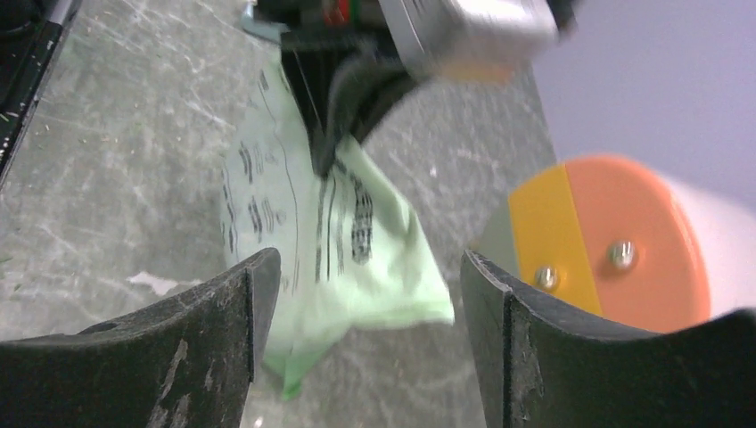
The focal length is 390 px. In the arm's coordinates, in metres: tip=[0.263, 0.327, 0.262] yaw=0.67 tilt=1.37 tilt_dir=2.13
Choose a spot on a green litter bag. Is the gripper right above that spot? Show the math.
Green litter bag: at (360, 275)
Going straight down, the gripper lands at: (324, 292)
Offset right in the image ~ 0.012 m
Offset up in the image ~ 0.006 m
Image right, in the arm's axes = (cos(yaw), sin(yaw)) = (cos(0.67), sin(0.67)) = (0.784, 0.621)
Image up, in the arm's axes = (-sin(yaw), cos(yaw)) = (-0.621, 0.784)
Move = offset right * image right + offset up * image up = 0.012 * (0.784, 0.621) + 0.006 * (-0.621, 0.784) = (0.006, 0.012) m
New position = tip + move = (0.263, 0.327) + (0.006, 0.012) = (0.269, 0.339) m
Distance to move = sqrt(0.006**2 + 0.012**2) = 0.013 m
Lined up (within 0.02 m)? 0.013 < 0.02, so yes
